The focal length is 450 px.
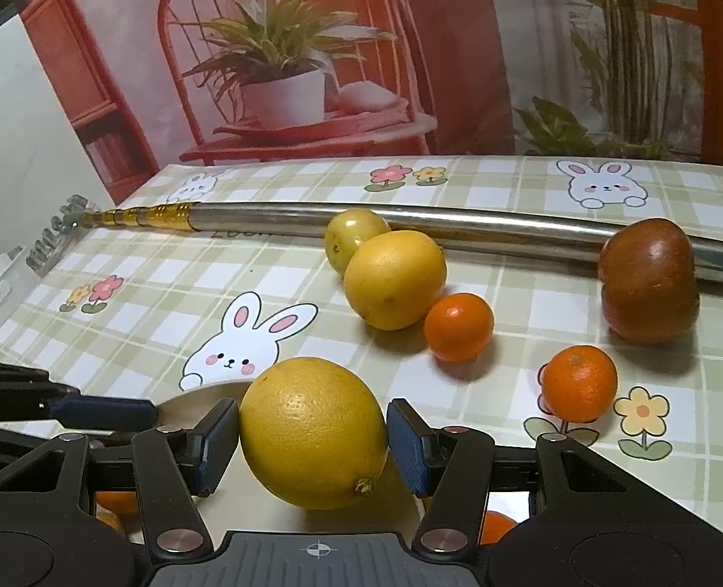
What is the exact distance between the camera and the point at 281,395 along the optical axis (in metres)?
0.129

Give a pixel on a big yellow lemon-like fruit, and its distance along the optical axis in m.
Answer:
[313, 432], 0.122 m

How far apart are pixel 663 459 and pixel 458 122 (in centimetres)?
53.7

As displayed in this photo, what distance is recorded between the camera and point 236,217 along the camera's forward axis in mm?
386

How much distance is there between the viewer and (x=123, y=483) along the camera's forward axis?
0.080m

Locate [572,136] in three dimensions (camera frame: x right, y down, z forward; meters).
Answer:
(0.294, -0.215, 0.544)

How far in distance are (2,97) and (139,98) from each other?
73.8 cm

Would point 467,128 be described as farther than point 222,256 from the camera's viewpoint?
Yes

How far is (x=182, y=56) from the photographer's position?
61.6 centimetres

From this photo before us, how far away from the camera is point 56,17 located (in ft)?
1.887

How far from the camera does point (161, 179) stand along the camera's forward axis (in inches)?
23.68

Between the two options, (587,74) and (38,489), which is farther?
(587,74)

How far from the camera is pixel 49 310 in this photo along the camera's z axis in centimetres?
39.5

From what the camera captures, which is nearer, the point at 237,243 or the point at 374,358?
the point at 374,358

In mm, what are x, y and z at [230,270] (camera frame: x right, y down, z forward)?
(-108, -20, 361)

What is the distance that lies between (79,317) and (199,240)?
0.143 metres

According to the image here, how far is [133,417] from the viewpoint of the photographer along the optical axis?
8.05 inches

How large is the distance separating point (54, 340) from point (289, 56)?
1.619 ft
